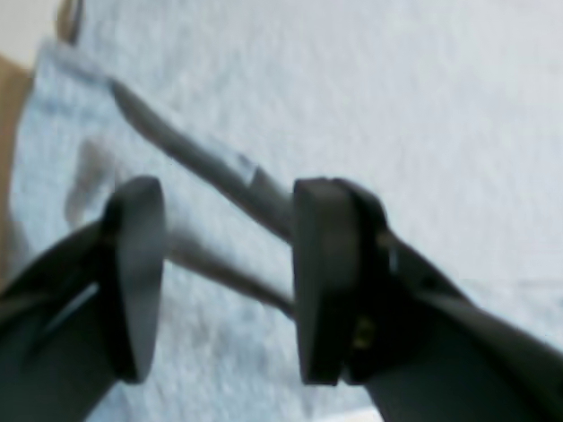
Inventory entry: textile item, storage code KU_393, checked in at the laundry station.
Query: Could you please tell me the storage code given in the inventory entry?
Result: The storage code in the inventory entry is KU_393.
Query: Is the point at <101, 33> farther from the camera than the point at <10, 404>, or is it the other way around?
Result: the point at <101, 33>
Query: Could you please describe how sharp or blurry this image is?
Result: Quite blurry and soft
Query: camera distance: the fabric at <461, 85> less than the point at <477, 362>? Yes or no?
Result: no
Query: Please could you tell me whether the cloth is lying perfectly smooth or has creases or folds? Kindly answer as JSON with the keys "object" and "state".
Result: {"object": "cloth", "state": "creased or folded"}
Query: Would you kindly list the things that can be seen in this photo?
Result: The photo shows a pale blue-grey piece of fabric on a light surface, two dark gripper fingers, and a brownish edge at the left.
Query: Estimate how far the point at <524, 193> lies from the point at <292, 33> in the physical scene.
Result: 0.159m
